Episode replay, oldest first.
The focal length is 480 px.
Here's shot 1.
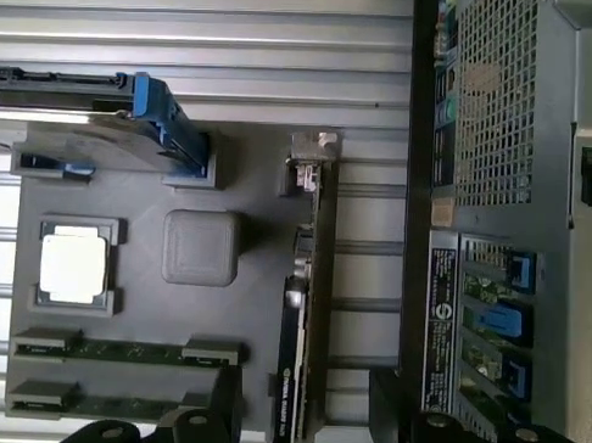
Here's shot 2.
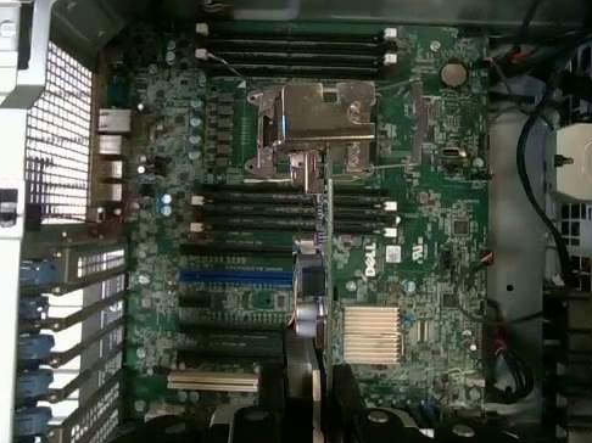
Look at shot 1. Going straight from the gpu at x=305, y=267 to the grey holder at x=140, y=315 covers 135 millimetres.
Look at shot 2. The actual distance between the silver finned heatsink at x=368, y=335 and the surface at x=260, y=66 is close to 232 millimetres.
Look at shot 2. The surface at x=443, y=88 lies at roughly 389 millimetres from the camera.
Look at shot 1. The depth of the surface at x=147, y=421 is 308 millimetres.
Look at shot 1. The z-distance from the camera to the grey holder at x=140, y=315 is 320 millimetres.
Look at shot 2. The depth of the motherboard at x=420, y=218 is 390 millimetres.
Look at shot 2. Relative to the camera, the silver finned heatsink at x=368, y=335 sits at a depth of 388 millimetres.
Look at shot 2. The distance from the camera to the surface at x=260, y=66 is 380 millimetres.
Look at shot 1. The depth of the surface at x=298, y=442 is 267 millimetres.
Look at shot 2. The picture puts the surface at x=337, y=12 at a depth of 372 millimetres.
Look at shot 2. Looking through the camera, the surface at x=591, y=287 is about 360 millimetres away.
